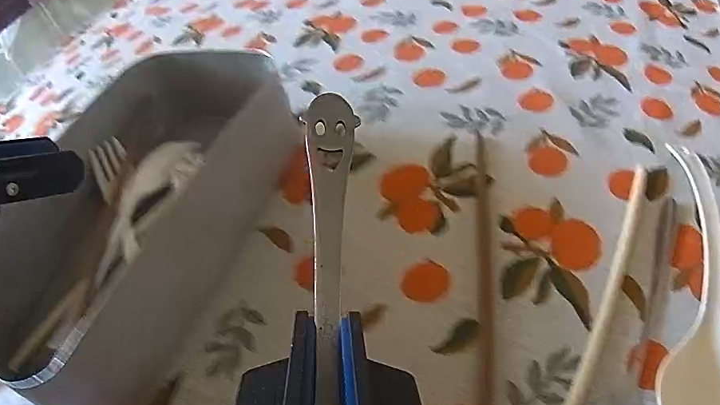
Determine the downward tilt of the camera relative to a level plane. Around 47 deg.
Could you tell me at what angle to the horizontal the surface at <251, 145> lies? Around 88 deg.
